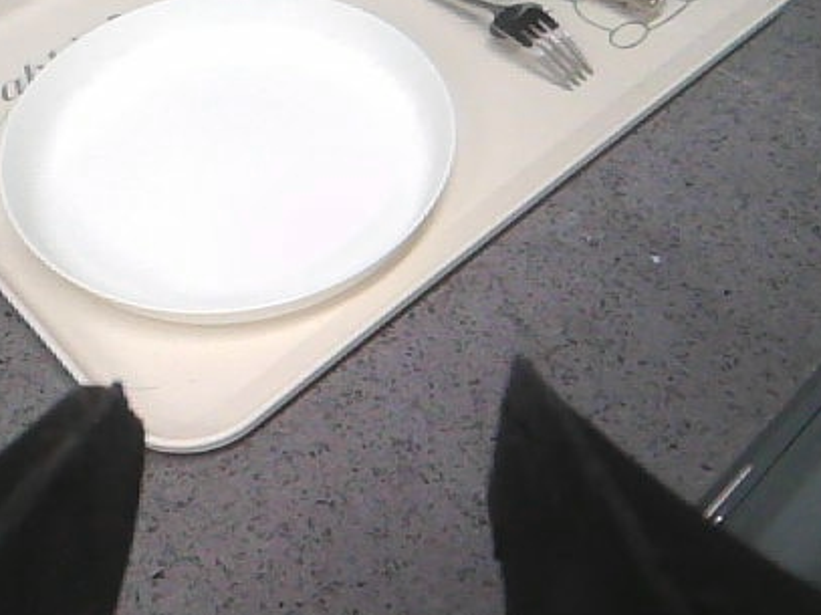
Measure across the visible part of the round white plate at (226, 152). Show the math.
Real span ≈ 18.1 cm
Edges: (0, 168), (453, 143)
Span in the image = √((453 - 0)² + (168 - 143)²) = 454 px
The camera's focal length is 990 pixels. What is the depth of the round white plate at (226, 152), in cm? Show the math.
Distance from the camera = focal length · real span / span in the image = 990 · 18.1 / 454 = 39.5 cm
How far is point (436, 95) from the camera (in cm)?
41.0
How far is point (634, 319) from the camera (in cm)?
35.6
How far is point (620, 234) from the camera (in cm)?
38.1
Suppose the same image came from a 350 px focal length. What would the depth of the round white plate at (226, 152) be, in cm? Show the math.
Distance from the camera = focal length · real span / span in the image = 350 · 18.1 / 454 = 14.0 cm
